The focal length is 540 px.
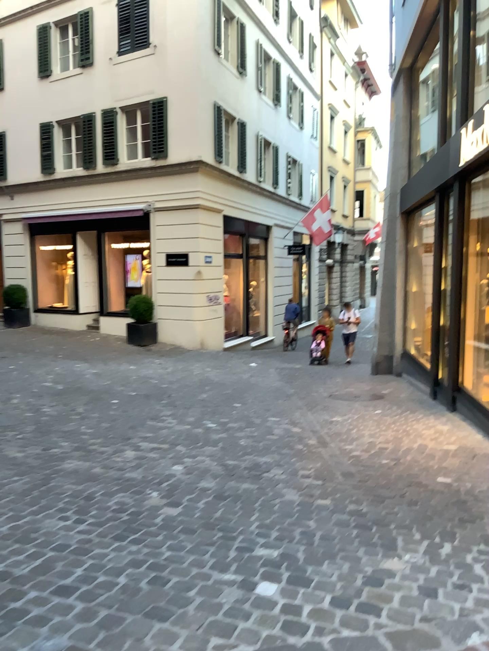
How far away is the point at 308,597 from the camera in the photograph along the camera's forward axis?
208 cm

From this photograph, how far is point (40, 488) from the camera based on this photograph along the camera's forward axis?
3262 millimetres

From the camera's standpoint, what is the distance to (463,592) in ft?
7.00

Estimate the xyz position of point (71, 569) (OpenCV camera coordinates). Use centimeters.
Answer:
(-72, 105, 226)

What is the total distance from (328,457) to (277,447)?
48 centimetres

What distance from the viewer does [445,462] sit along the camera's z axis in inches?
161

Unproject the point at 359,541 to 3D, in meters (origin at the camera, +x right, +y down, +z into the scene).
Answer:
(0.55, 1.07, 2.59)

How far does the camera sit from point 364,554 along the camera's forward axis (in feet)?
8.05

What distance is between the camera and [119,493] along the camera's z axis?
320cm

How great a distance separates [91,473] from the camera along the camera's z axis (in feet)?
11.8

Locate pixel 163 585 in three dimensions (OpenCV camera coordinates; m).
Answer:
(-0.32, 1.06, 2.16)

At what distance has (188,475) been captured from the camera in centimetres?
359

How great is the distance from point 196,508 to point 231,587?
33.7 inches

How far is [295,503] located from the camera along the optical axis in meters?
3.10
